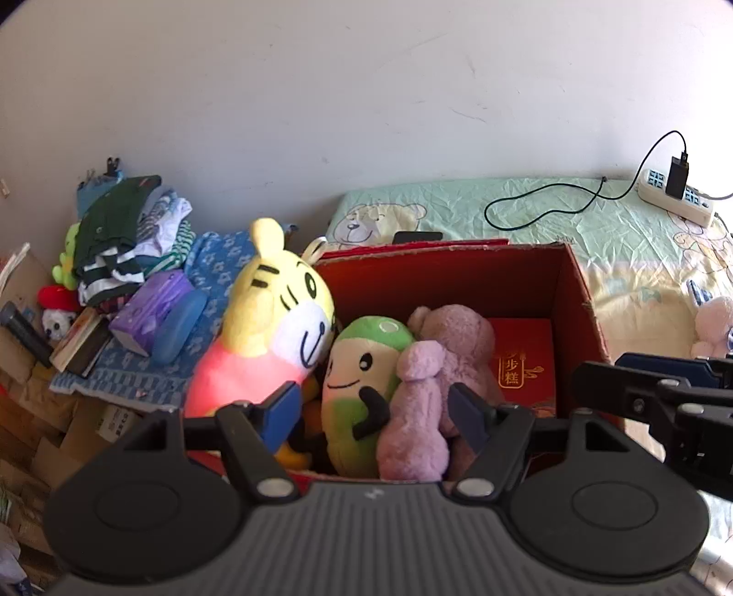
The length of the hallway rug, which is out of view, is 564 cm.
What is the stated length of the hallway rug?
564 cm
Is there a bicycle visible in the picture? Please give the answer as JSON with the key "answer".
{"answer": "no"}
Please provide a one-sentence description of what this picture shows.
A robotic gripper is positioned in front of an open red box containing several plush toys, with a pale wall, patterned fabric, folded clothing and assorted household items in the background.
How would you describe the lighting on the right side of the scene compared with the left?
Brighter on the right
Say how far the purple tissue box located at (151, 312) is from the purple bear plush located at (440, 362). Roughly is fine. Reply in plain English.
Straight line: 0.47 m.
